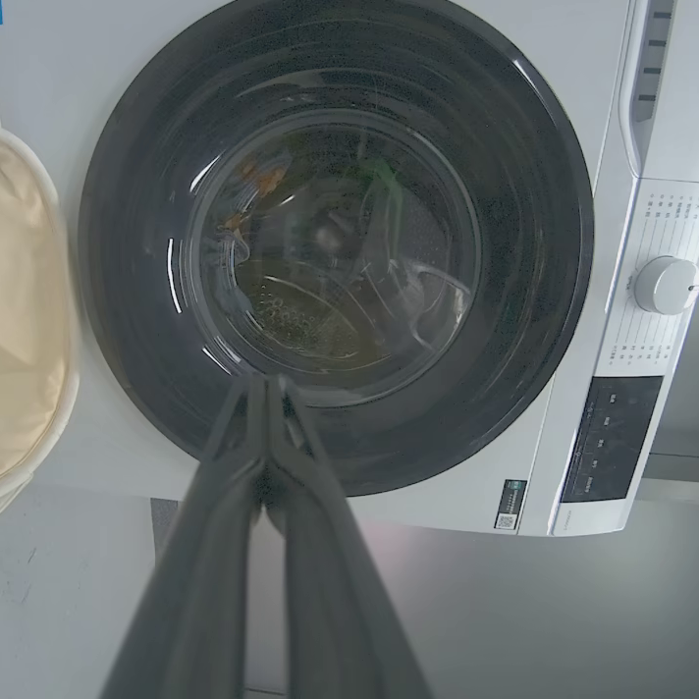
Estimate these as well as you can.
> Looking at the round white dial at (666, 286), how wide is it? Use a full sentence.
Width-wise, the round white dial at (666, 286) comes in at 2.2 in.
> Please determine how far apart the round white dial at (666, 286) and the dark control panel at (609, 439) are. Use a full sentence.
The real-world distance between the round white dial at (666, 286) and the dark control panel at (609, 439) is approximately 7.0 in.
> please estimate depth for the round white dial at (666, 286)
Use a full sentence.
The camera depth at the round white dial at (666, 286) is 17.9 in.
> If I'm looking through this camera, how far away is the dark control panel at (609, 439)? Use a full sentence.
Looking through the camera, the dark control panel at (609, 439) is about 20.5 in away.
